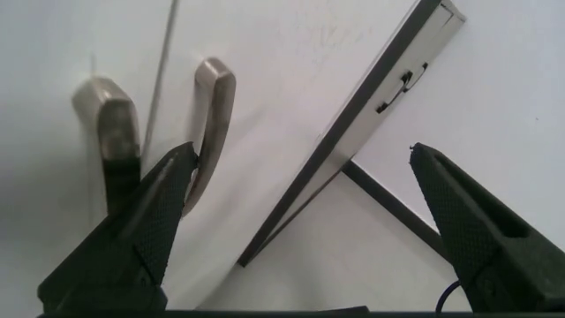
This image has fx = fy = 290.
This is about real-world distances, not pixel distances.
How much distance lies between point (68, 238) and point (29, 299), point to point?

0.039 m

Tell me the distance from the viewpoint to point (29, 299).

0.146 m

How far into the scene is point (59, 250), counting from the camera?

0.141 m

